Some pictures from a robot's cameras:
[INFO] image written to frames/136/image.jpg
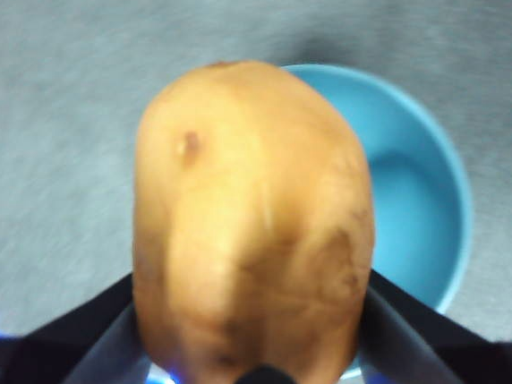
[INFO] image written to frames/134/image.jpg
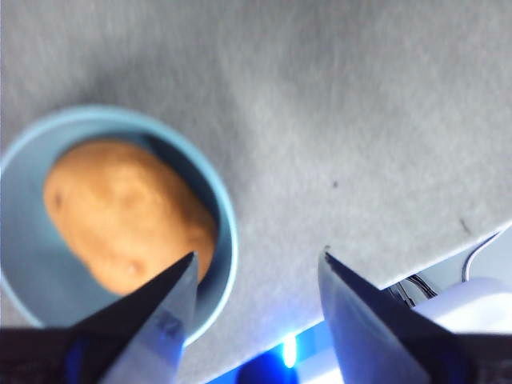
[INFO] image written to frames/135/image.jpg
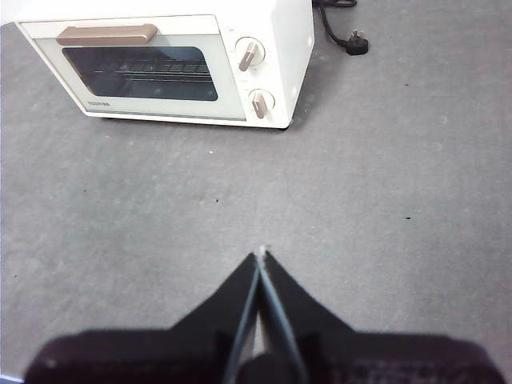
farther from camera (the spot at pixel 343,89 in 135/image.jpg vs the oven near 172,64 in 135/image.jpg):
The spot at pixel 343,89 in 135/image.jpg.
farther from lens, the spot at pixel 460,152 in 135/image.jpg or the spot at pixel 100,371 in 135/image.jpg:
The spot at pixel 460,152 in 135/image.jpg.
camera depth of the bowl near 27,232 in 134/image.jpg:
19 centimetres.
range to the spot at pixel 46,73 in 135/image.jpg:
78 centimetres.
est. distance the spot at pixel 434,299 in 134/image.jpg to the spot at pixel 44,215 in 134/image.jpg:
24 centimetres.
